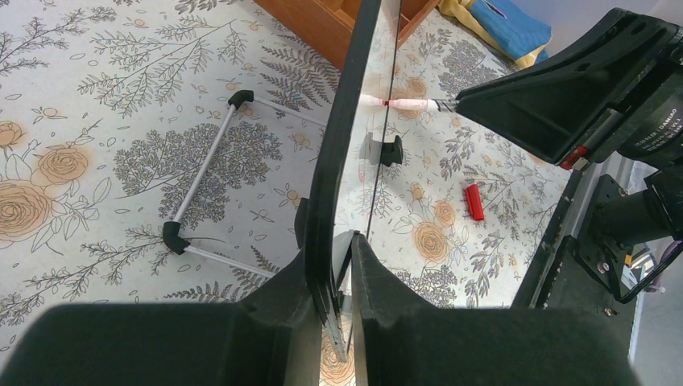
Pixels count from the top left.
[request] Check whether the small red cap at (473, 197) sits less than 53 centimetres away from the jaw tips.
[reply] Yes
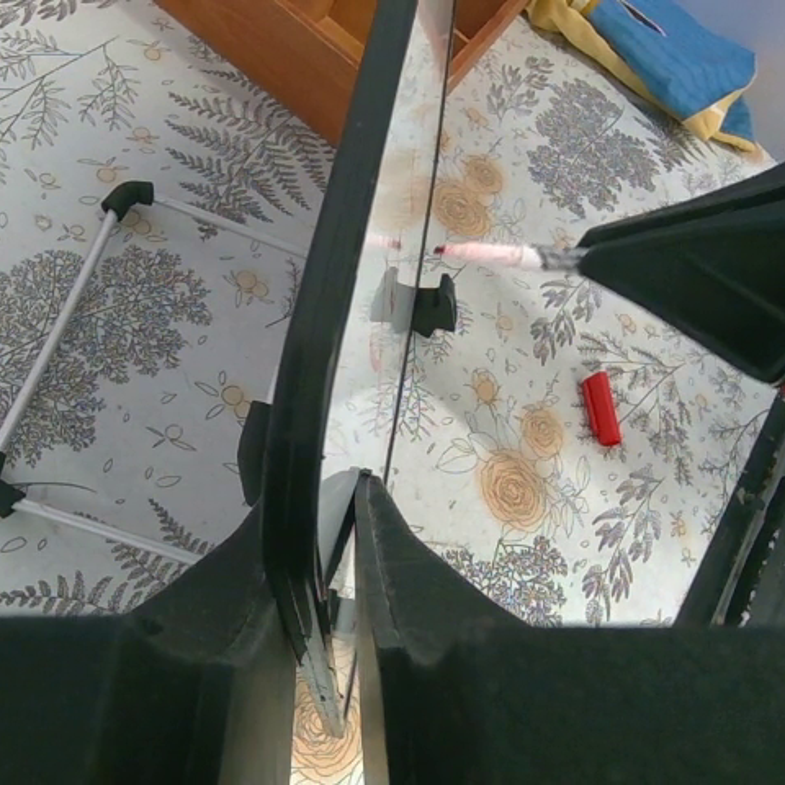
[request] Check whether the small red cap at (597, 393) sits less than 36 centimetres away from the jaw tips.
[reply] Yes
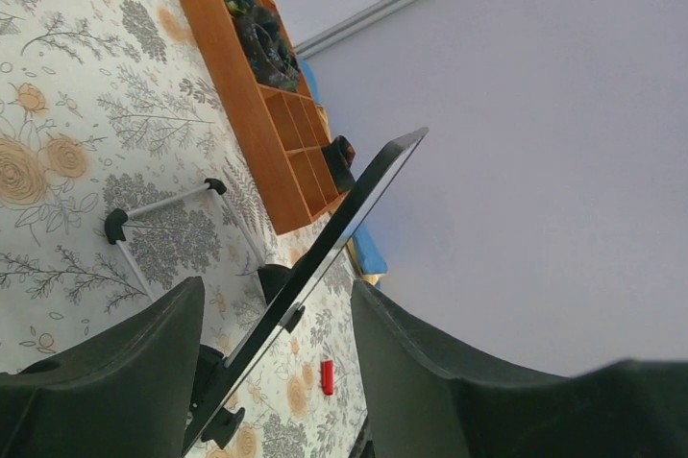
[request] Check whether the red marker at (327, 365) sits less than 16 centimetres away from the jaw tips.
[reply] No
